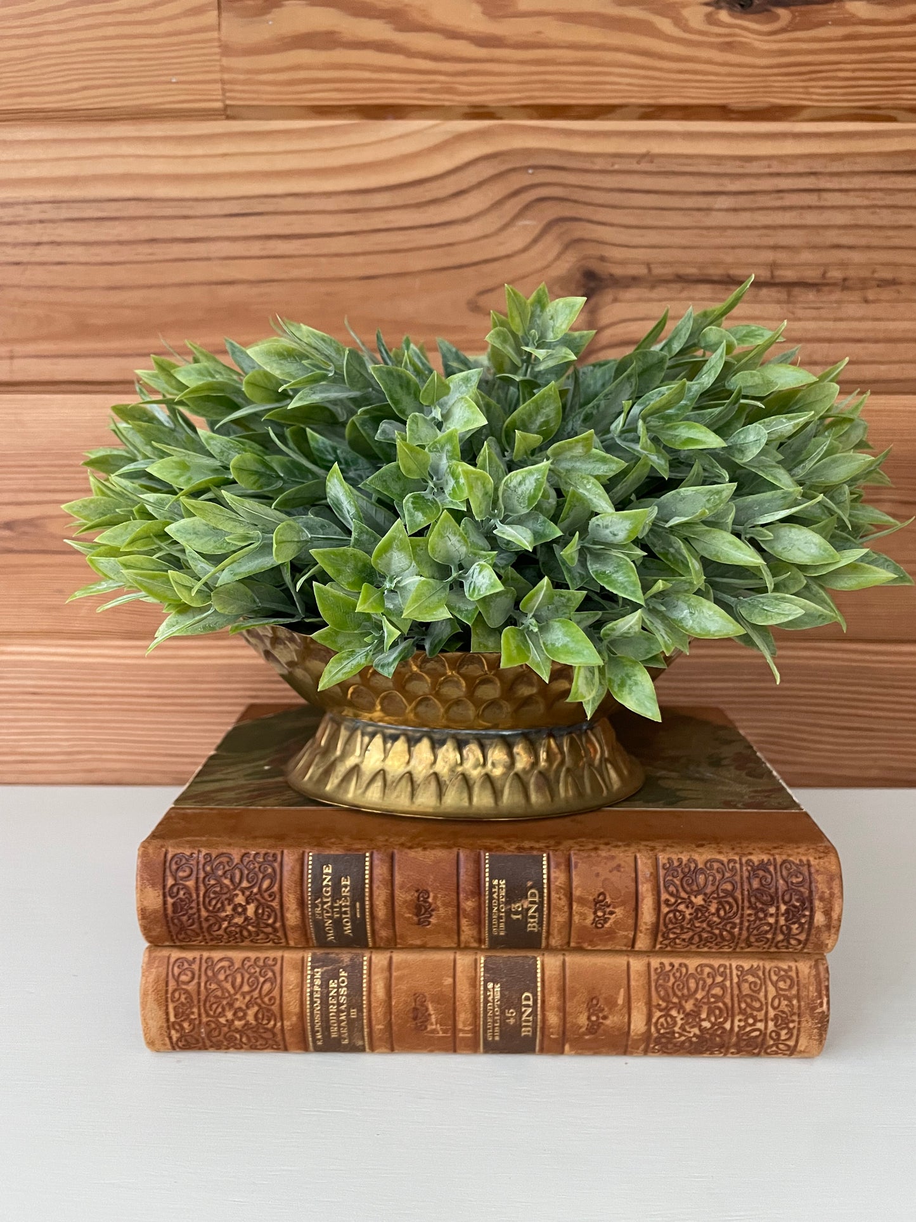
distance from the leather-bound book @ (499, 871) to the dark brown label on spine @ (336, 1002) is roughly 60 mm
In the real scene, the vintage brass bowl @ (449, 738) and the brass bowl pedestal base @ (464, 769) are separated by 10 mm, point to point.
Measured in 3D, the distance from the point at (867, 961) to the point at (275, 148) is 369 mm.
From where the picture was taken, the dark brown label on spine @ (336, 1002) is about 475 mm away.
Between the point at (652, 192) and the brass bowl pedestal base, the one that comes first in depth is the brass bowl pedestal base.
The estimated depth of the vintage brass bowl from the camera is 492 mm.
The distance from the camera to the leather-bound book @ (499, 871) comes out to 469 mm.
